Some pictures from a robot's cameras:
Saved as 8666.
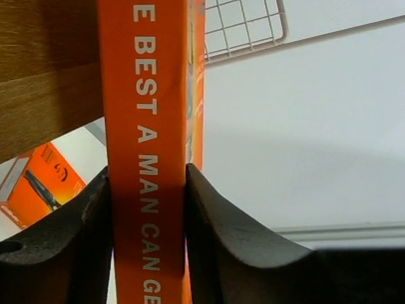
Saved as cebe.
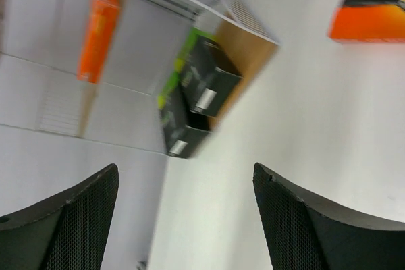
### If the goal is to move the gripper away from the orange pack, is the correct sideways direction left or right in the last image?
right

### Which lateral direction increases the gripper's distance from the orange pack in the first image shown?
right

